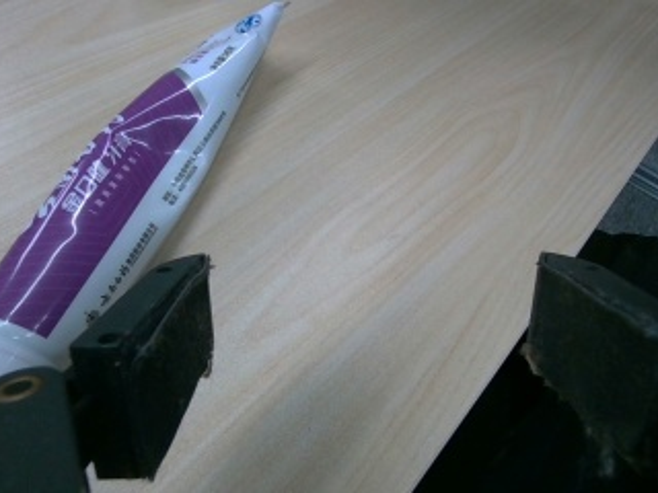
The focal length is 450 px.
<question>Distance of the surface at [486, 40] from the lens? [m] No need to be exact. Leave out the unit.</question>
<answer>0.26</answer>
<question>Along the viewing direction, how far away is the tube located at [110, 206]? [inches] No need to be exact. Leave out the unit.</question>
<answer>6</answer>
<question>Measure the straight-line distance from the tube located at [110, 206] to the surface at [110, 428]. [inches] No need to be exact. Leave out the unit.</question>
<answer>4</answer>
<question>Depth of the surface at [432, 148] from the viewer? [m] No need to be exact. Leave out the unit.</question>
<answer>0.20</answer>
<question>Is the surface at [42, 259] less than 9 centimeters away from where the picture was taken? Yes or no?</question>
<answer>No.</answer>
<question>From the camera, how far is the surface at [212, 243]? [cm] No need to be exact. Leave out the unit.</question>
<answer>16</answer>
